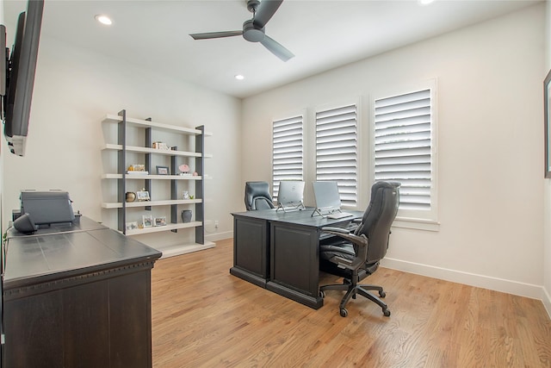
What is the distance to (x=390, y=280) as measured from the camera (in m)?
3.09

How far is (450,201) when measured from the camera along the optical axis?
3.03 m

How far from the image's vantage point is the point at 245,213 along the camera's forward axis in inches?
128

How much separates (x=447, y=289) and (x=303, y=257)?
1.73 metres

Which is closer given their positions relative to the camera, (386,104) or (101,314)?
(101,314)

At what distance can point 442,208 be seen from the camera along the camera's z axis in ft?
10.1

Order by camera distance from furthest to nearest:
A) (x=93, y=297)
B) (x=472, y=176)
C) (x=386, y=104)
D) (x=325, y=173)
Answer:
(x=325, y=173) → (x=386, y=104) → (x=472, y=176) → (x=93, y=297)

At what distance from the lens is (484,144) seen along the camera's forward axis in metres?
2.82

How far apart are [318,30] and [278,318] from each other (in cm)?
318

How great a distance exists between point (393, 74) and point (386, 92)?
261mm

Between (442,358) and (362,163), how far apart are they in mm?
2494

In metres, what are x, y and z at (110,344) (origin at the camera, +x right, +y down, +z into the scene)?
(-0.70, 0.68, 1.06)

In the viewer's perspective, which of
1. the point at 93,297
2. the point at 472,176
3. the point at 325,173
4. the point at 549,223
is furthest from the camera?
the point at 325,173

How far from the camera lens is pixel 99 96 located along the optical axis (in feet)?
12.0

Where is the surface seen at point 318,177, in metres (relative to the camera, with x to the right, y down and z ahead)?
(0.73, -0.12, 4.21)

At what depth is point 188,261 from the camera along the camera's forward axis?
3793 millimetres

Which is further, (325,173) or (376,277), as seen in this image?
(325,173)

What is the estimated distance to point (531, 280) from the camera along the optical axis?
2586 millimetres

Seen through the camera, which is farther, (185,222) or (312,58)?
(185,222)

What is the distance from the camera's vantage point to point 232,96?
5414 millimetres

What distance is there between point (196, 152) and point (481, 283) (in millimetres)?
4473

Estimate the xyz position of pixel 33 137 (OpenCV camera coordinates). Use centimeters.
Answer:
(-302, -58, 312)

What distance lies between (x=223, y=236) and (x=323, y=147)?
274 centimetres
